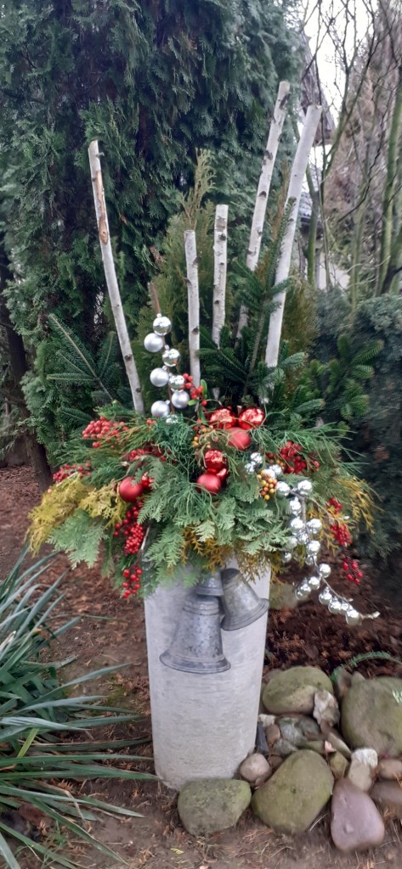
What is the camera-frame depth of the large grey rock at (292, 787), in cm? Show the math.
Opposite edges: (324, 759), (262, 823)
Actual span across the line of sight ≈ 31.1 cm
Span in pixels = √((324 - 262)² + (823 - 759)²) = 89 px
Focal length ≈ 560 px
Distance from the camera = focal length · actual span / span in pixels = 560 · 31.1 / 89 = 195.7 cm
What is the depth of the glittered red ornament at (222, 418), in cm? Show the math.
Opposite edges: (209, 419), (235, 419)
Actual span across the line of sight ≈ 7.7 cm
Span in pixels = 235 - 209 = 26 px
Distance from the camera = focal length · actual span / span in pixels = 560 · 7.7 / 26 = 165.8 cm
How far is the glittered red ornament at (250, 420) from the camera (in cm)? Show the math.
Opposite edges: (238, 418), (264, 418)
Actual span across the line of sight ≈ 7.8 cm
Span in pixels = 264 - 238 = 26 px
Distance from the camera = focal length · actual span / span in pixels = 560 · 7.8 / 26 = 168.0 cm
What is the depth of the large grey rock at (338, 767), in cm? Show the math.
Opposite edges: (333, 752), (344, 776)
Actual span across the line of sight ≈ 9.7 cm
Span in pixels = √((344 - 333)² + (776 - 752)²) = 26 px
Distance from the camera = focal length · actual span / span in pixels = 560 · 9.7 / 26 = 208.9 cm
